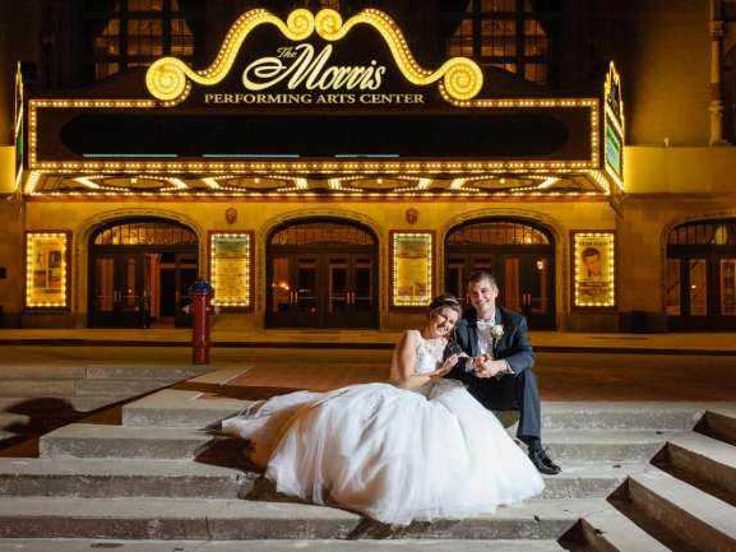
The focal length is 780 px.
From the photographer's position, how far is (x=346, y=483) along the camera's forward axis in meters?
5.34

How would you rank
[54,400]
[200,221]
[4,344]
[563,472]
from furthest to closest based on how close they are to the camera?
[200,221] > [4,344] > [54,400] > [563,472]

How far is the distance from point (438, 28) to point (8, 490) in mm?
21821

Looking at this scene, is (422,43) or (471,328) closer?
(471,328)

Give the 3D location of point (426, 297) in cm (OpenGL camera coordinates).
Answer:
(177, -65, -2363)

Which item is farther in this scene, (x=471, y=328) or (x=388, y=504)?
(x=471, y=328)

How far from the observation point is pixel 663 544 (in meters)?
5.06

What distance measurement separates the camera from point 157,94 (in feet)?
58.8

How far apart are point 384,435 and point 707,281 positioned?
21.6 metres

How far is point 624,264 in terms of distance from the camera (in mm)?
23290

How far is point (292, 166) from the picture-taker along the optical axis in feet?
60.2

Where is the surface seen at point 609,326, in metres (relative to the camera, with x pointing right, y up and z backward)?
(7.16, -1.52, -23.33)

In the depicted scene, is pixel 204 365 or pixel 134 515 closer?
pixel 134 515

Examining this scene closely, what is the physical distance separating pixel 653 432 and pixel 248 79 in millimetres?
13798

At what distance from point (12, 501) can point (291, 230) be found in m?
19.1

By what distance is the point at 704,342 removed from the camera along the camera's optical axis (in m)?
20.0

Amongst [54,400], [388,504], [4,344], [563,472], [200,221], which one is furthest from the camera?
[200,221]

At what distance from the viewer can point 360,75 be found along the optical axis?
18218 mm

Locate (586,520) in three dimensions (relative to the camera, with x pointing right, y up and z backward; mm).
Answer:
(1518, -1705, -5464)

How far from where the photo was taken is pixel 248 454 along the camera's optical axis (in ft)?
20.6

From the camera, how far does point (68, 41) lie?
24.4 meters

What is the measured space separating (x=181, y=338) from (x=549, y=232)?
1163 centimetres

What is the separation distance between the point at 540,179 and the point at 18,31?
1630 cm
